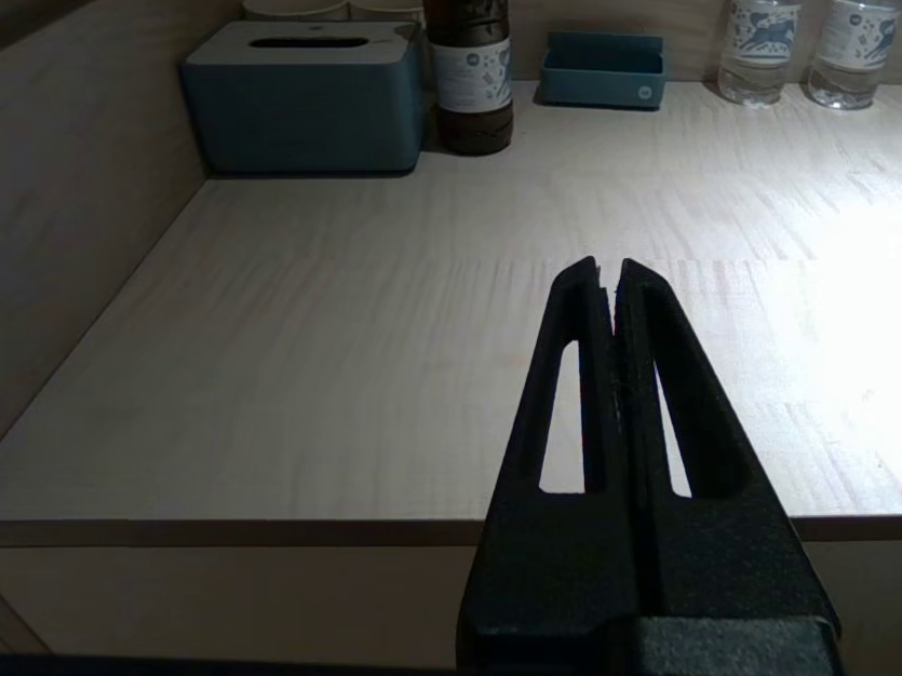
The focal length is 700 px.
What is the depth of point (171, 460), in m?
0.33
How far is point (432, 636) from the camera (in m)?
0.37
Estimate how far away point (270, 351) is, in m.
0.39
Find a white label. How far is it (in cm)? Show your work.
Position in the image: (469, 67)
Edge pixels: (437, 80), (509, 74)
Size in pixels = √((509 - 437)² + (80 - 74)²) = 72 px
Physical size ≈ 5.6 cm
Depth = focal length × physical size / size in pixels = 700 × 5.6 / 72 = 54.4 cm
